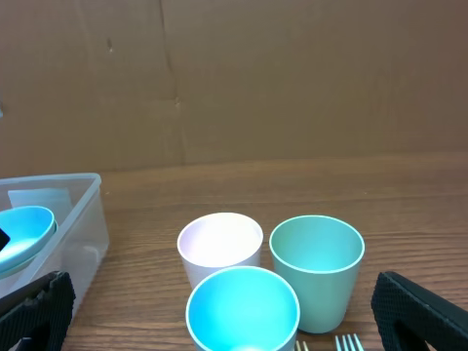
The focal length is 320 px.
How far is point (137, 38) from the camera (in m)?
0.540
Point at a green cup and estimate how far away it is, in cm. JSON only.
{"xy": [315, 243], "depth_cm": 30.6}
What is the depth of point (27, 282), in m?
0.233
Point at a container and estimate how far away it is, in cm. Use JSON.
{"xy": [66, 193], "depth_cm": 40.2}
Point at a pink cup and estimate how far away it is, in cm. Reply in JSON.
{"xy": [219, 239], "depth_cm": 31.7}
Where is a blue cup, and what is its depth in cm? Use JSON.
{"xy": [244, 303], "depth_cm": 25.1}
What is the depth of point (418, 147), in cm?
60.1
